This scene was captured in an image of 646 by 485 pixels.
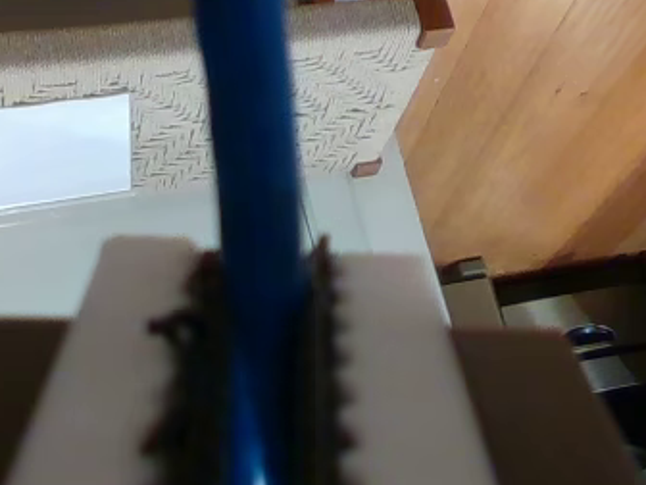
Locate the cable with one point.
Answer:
[245, 203]

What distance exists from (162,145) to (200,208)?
0.663ft

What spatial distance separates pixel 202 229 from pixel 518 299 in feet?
7.874

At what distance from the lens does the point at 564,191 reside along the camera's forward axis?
11.313ft

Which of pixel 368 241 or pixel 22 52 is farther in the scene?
pixel 368 241

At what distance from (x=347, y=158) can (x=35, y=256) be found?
516 mm

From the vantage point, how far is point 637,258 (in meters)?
4.224

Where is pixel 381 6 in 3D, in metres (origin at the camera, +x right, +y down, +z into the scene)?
(0.078, -0.315, 1.580)

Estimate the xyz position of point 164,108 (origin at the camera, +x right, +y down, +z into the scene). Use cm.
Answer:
(-21.9, -18.5, 161.9)

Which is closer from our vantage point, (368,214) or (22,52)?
(22,52)

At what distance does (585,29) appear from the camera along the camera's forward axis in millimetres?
2599

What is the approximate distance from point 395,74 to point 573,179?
1.830 metres

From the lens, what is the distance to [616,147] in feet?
10.618

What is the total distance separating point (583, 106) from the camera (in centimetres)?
295.6

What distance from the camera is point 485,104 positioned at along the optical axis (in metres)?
2.822

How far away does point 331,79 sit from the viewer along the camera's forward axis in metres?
1.647

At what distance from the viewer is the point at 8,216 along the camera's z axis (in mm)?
1792
